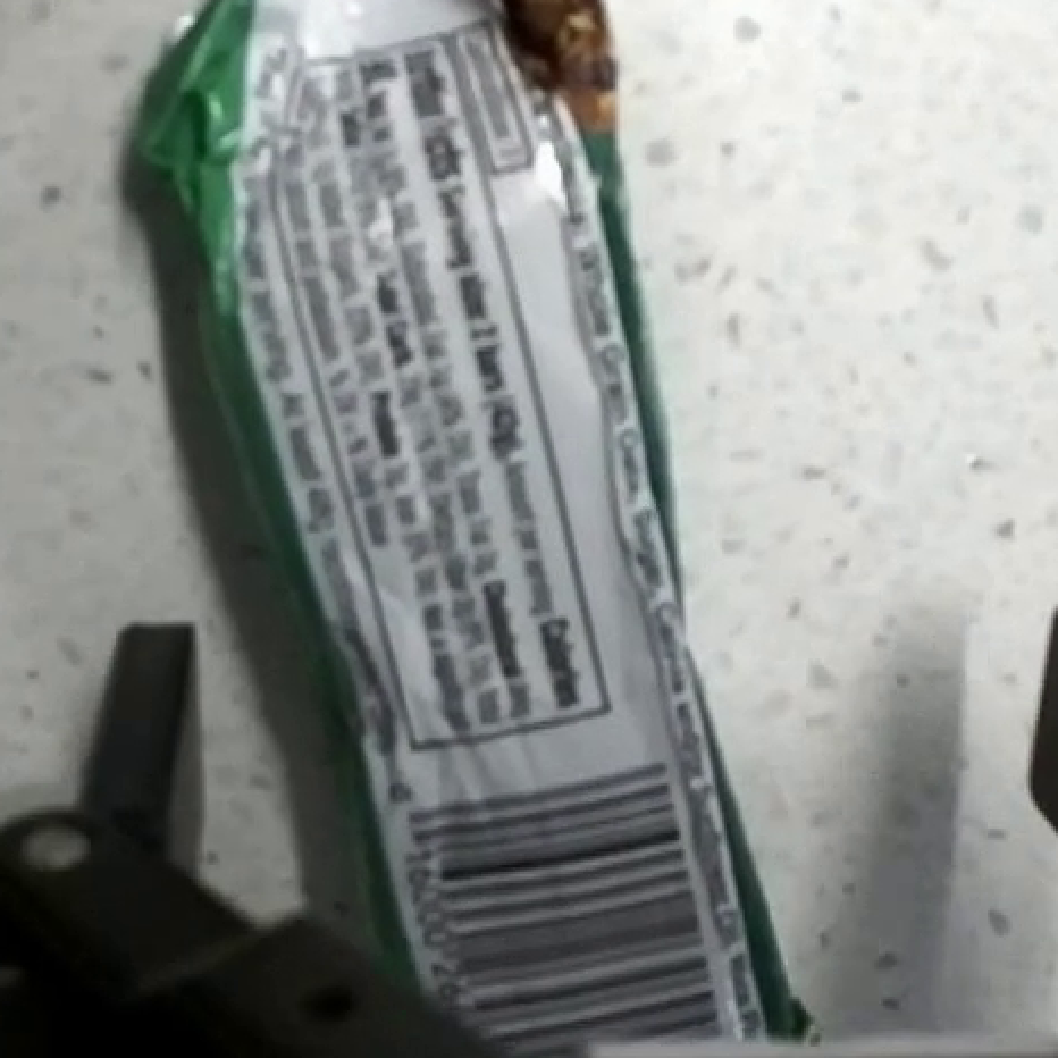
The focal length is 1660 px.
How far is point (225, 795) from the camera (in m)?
0.184
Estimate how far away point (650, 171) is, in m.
0.168
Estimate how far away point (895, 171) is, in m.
0.168
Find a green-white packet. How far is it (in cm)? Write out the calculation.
Pixel: (373, 137)
Edges: (267, 534), (663, 455)
Apparent span = √((663 − 267)² + (534 − 455)²) = 404 px
Real span ≈ 3.7 cm
Depth = focal length × real span ÷ apparent span = 1660 × 3.7 ÷ 404 = 15.2 cm
